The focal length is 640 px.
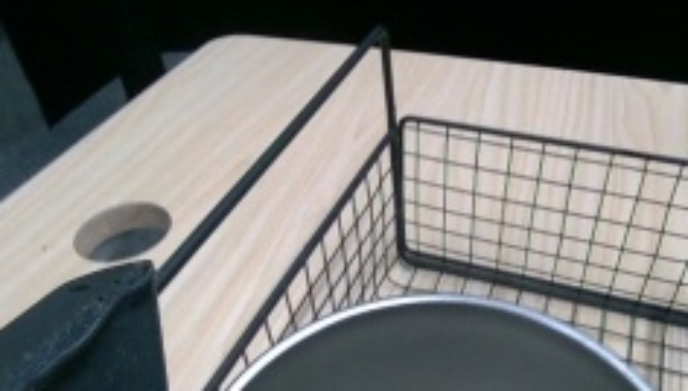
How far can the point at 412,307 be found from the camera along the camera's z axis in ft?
0.422

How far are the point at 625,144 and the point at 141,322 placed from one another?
360 millimetres

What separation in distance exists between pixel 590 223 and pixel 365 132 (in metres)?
0.155

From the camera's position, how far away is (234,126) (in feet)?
1.414

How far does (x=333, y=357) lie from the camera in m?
0.130

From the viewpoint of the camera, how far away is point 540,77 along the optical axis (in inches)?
17.86

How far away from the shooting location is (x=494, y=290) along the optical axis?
0.287 metres

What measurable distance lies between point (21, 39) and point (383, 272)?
50.97 inches

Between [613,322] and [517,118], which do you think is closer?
[613,322]

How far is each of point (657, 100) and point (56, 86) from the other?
1.332 m

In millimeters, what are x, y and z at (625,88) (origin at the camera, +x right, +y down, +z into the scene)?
(198, -75, 432)

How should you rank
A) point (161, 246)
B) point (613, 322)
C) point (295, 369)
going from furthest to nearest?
point (161, 246) > point (613, 322) > point (295, 369)

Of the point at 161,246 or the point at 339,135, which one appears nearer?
the point at 161,246

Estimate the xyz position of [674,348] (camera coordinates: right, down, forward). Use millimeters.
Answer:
(140, 65, 251)

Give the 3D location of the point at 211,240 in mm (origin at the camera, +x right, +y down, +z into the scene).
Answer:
(-68, 24, 337)

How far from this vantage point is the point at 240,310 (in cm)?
29.5

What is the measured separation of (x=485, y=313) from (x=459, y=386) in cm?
2.0

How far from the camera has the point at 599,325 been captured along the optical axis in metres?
0.264

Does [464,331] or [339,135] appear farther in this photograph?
[339,135]

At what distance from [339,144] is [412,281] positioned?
13.2 cm

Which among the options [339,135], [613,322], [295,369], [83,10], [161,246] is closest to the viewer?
[295,369]

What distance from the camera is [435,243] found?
0.319 m

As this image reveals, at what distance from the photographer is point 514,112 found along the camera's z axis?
41.6 centimetres
